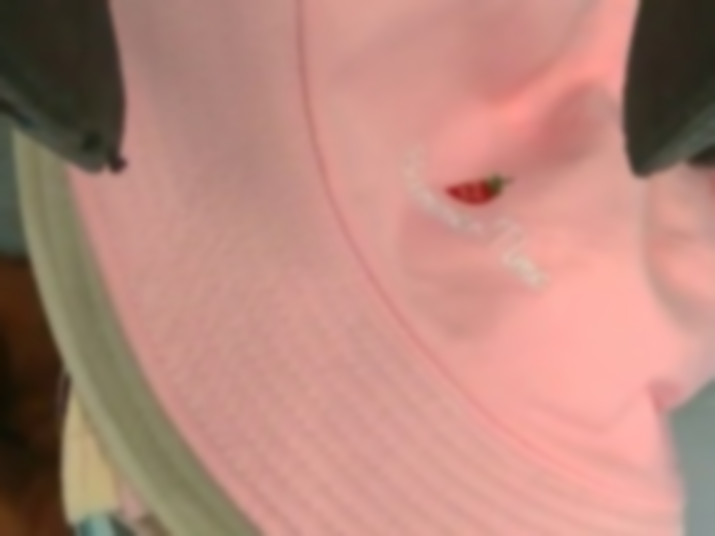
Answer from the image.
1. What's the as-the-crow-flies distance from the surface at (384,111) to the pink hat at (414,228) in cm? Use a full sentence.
The straight-line distance between the surface at (384,111) and the pink hat at (414,228) is 3.1 cm.
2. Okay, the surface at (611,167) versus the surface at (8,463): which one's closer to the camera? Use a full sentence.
Comparing the surface at (611,167) with the surface at (8,463), the nearer to the camera is the surface at (611,167).
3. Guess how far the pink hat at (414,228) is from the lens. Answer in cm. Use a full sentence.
The camera is separated from the pink hat at (414,228) by 25.4 cm.
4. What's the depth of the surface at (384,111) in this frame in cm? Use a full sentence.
From the lens, the surface at (384,111) is about 25.4 cm away.
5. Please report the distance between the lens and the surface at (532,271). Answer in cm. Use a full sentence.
The estimated depth of the surface at (532,271) from the camera is 26.3 cm.
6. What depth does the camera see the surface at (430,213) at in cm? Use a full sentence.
The distance between the lens and the surface at (430,213) is 25.8 cm.
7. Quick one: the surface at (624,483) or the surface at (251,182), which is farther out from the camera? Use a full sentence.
In this photo, of the surface at (251,182) and the surface at (624,483), the more distant one is the surface at (624,483).
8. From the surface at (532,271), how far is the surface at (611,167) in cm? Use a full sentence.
Measured in 3D, the distance from the surface at (532,271) to the surface at (611,167) is 4.1 cm.
